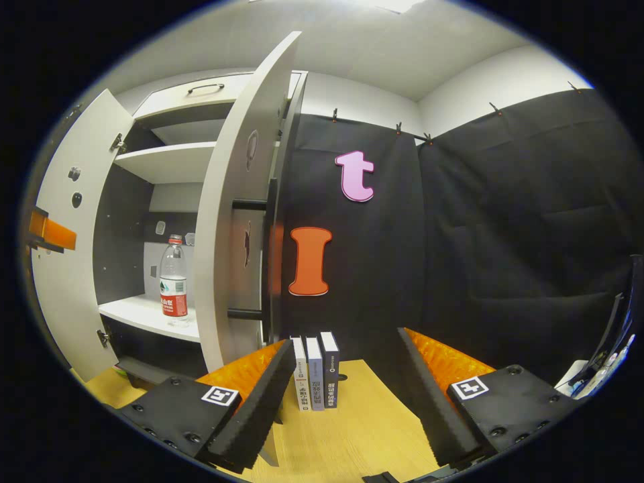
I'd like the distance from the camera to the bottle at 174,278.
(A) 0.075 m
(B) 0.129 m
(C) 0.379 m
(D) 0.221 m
(C) 0.379 m
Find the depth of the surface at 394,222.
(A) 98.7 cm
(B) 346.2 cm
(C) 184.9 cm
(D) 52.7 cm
(A) 98.7 cm
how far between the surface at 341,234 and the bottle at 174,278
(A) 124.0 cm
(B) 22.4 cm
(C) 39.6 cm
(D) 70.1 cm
(D) 70.1 cm
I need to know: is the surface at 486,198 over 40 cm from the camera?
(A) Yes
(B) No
(A) Yes
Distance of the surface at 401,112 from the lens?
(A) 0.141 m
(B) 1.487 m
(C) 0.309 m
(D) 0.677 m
(B) 1.487 m
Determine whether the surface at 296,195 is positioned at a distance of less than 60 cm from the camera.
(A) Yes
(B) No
(B) No
